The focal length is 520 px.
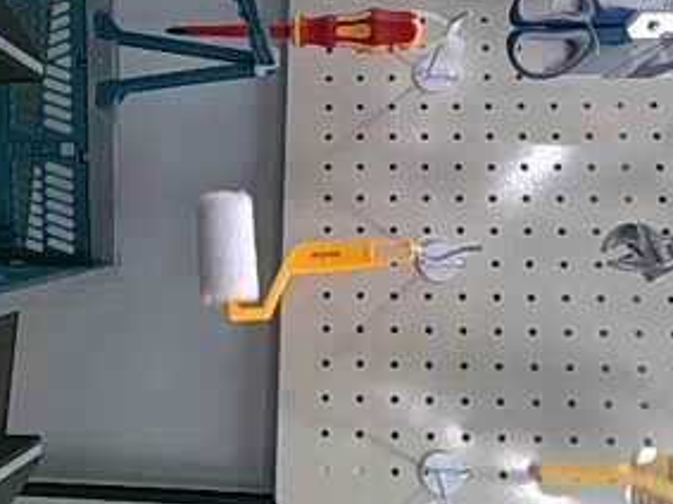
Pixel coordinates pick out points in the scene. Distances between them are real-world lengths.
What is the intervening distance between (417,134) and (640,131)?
0.645 feet

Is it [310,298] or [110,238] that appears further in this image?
[310,298]

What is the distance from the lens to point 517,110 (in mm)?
485

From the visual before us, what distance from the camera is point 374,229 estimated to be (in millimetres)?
461

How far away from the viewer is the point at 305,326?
1.457 ft

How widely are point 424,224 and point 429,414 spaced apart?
16.2 centimetres

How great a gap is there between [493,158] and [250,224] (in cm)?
23.3

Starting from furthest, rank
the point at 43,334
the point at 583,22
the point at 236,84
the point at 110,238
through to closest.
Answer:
the point at 236,84 → the point at 43,334 → the point at 583,22 → the point at 110,238

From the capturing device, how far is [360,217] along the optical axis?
1.518ft

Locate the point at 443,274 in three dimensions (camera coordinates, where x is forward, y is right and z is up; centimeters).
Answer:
(45.3, 9.1, -2.0)

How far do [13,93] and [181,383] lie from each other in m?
0.276

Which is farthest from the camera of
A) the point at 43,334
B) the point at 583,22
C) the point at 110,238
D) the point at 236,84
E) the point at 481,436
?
the point at 236,84

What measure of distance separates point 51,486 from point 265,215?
0.311 metres

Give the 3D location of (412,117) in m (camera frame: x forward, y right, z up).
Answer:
(0.481, 0.068, 0.123)

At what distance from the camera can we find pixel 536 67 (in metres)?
0.483

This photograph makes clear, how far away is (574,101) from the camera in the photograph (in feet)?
1.599

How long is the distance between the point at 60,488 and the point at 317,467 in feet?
0.740

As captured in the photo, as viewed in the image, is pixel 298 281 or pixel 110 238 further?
pixel 298 281

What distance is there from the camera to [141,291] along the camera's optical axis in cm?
47.8

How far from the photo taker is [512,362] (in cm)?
44.4

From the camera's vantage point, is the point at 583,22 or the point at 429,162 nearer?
the point at 583,22

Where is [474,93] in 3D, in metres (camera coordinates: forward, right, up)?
(0.487, 0.125, 0.145)

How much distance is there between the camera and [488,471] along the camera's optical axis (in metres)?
0.427
